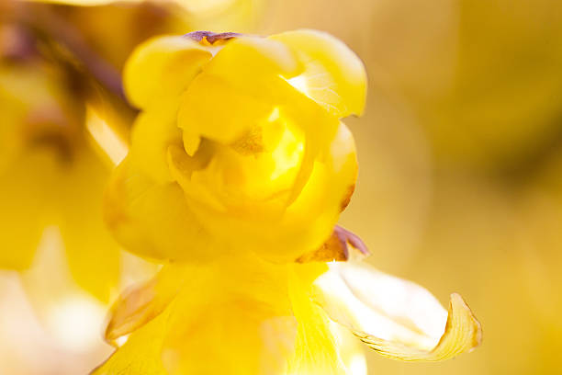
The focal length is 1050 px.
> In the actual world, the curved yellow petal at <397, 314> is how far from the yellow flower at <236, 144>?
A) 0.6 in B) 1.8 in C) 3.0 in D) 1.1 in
A
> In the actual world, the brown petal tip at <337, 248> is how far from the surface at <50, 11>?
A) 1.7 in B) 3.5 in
A
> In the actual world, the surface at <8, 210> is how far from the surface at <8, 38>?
0.7 in
